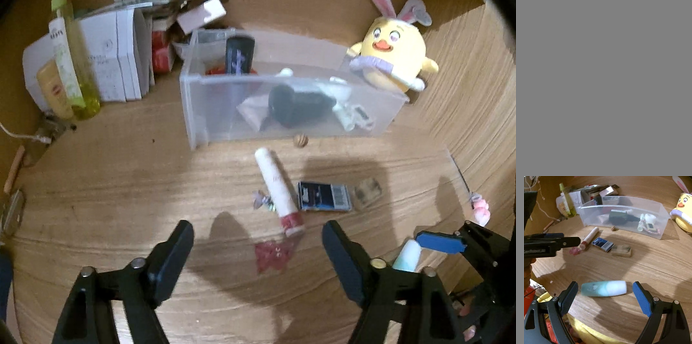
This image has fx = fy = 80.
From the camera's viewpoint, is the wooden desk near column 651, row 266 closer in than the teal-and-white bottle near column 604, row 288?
No

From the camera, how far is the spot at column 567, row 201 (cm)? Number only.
27.8

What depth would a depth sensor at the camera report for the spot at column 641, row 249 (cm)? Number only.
16.7

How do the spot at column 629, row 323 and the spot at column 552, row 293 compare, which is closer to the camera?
spot at column 629, row 323

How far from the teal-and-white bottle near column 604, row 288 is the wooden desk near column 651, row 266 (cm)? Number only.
10.0

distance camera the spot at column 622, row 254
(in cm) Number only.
15.5

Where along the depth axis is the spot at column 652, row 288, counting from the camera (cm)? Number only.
11.5

